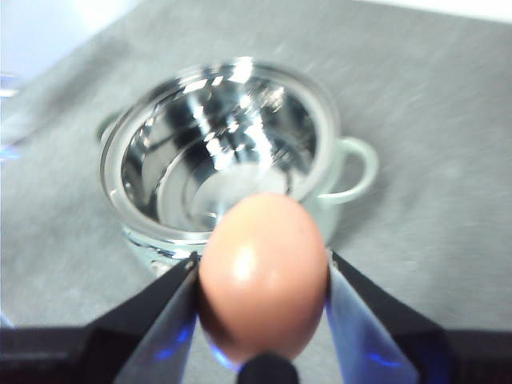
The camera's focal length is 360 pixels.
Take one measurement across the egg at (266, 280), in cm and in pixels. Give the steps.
Real size: about 4.0 cm
Edge pixels: (199, 280), (327, 280)
Apparent size = 327 - 199 = 128 px
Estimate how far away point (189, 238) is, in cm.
29.4
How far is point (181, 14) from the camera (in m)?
0.78
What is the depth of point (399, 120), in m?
0.51
